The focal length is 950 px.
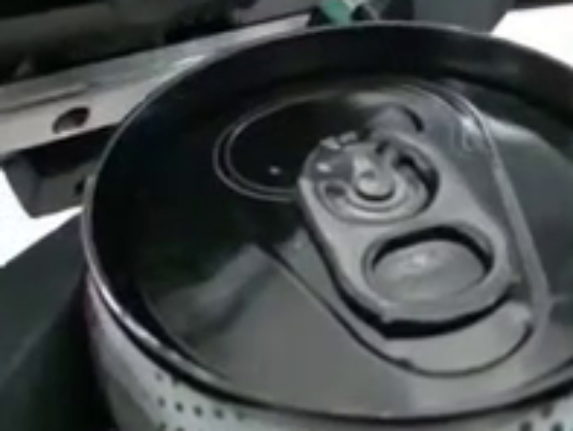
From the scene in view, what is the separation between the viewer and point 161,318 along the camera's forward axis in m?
0.084

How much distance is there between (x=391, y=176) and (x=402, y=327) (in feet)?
0.054

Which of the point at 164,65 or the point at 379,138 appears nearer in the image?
the point at 379,138

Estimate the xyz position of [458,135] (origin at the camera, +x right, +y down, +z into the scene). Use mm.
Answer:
(18, -8, 97)

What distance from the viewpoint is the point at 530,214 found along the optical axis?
0.091 m

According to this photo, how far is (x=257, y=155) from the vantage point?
0.314 ft

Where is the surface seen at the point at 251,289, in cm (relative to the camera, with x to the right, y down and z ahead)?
(-0.3, 0.7, 8.7)

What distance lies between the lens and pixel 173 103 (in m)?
0.097

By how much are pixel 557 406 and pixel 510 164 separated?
0.093ft

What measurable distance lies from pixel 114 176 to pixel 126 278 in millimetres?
11

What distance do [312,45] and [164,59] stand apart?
0.160 ft

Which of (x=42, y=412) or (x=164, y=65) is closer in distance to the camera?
(x=42, y=412)

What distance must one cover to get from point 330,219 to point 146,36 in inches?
2.59

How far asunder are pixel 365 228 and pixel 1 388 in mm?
35

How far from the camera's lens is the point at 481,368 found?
0.081m

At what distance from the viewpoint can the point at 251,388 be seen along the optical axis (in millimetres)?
80

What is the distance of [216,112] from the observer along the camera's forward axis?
0.327 ft

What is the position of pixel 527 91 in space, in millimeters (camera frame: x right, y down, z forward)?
(26, -13, 100)

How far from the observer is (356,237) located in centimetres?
8.7

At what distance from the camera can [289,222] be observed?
9.1 cm

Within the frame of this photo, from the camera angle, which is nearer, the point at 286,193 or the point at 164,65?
the point at 286,193
